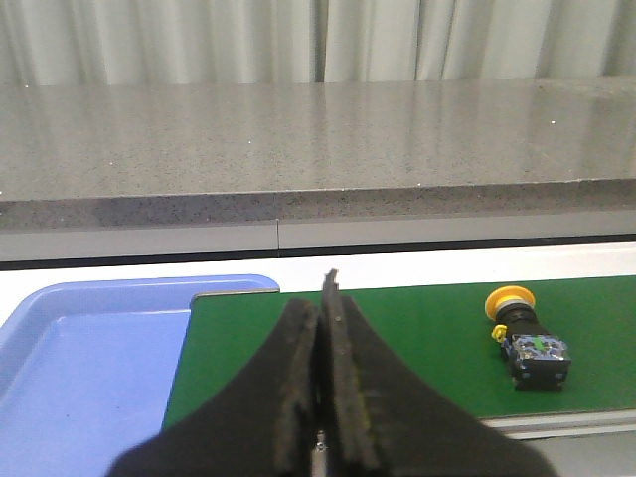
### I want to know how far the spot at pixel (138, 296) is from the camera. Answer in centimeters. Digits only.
51.9

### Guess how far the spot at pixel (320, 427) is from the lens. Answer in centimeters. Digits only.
10.4

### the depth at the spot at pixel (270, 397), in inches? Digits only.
2.9

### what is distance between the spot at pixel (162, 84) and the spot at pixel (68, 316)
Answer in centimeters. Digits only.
76.4

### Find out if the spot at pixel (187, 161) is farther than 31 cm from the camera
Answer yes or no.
Yes

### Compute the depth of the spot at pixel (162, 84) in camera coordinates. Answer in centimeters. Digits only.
114.9

